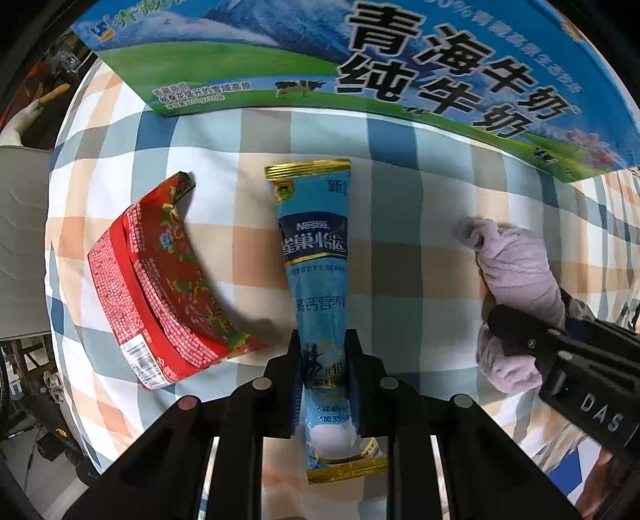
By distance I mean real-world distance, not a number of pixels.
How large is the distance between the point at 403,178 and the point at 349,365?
10.0cm

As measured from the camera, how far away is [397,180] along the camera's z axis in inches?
4.86

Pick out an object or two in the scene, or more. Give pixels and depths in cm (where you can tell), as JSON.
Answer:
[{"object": "long blue milk-powder sachet", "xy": [316, 276], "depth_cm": 10.8}, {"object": "red packet", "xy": [160, 280]}]

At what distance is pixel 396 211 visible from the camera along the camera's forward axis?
0.124 metres

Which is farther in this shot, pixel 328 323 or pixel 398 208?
pixel 398 208

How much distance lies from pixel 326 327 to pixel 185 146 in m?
0.126

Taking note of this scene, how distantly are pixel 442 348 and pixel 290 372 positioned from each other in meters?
0.092

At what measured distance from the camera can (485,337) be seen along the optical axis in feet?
0.412

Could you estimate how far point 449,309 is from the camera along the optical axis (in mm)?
126

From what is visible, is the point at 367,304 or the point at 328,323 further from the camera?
the point at 367,304

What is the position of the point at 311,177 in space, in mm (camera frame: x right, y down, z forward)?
(-4, -45, 110)

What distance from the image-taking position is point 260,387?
0.240 ft

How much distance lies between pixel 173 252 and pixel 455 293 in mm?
154

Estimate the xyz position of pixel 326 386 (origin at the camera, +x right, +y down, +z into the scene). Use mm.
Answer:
(3, 49, 98)

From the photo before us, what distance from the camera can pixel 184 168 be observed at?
4.50 inches

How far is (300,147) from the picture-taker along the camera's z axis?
0.120m

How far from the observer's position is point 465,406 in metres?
0.060
